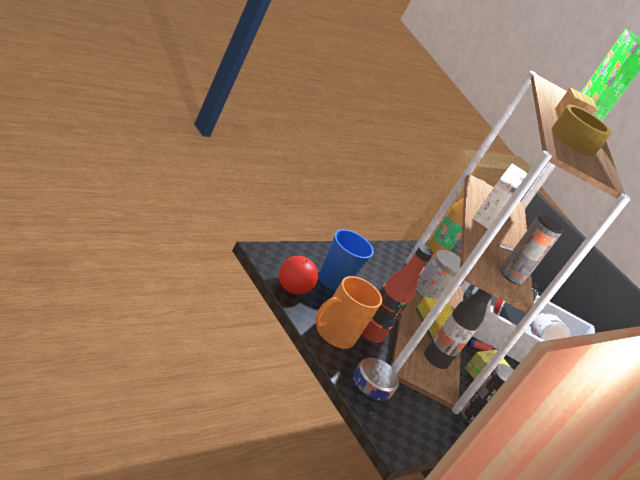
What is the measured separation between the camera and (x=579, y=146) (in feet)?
4.637

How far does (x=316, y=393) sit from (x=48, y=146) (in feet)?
4.493

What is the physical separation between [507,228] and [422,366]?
343 mm

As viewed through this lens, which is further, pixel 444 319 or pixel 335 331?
pixel 444 319

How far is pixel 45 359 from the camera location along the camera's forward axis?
222.3cm

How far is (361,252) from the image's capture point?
176.7 cm

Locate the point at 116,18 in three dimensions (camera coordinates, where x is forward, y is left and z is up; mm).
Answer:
(4199, 1052, 1145)

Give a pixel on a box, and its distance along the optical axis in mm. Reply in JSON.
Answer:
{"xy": [499, 196], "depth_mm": 1634}

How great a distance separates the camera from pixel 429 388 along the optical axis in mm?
1615

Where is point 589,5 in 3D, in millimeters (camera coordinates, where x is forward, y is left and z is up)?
(4991, -1657, 1441)

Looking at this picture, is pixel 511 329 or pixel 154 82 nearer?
pixel 511 329

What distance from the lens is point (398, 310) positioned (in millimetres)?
1630

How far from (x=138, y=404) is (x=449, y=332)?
100.9cm

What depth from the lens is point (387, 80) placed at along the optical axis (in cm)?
537.1

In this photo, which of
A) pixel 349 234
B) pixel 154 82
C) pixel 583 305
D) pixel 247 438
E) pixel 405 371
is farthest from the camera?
pixel 154 82

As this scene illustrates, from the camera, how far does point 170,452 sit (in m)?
2.167

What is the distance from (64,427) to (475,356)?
1.070 m

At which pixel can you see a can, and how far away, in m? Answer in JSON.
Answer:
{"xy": [531, 249], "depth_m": 1.484}

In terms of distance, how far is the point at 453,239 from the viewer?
80.73 inches
